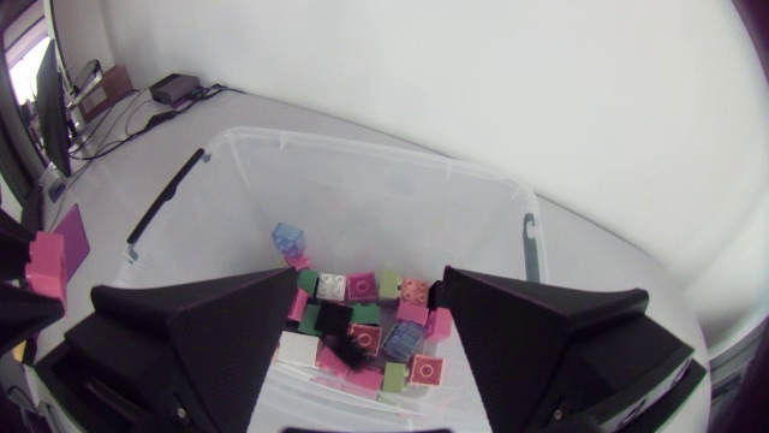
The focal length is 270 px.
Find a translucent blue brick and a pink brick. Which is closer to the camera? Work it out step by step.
Translucent blue brick: pixel (286, 235), depth ≈ 28.8 cm
Pink brick: pixel (439, 319), depth ≈ 25.9 cm
Compare the depths: 25.9 < 28.8
Closer to the camera: pink brick
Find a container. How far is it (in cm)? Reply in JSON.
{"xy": [399, 209], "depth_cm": 24.4}
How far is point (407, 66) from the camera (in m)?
0.421
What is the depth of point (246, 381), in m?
0.062
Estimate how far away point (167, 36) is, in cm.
67.8
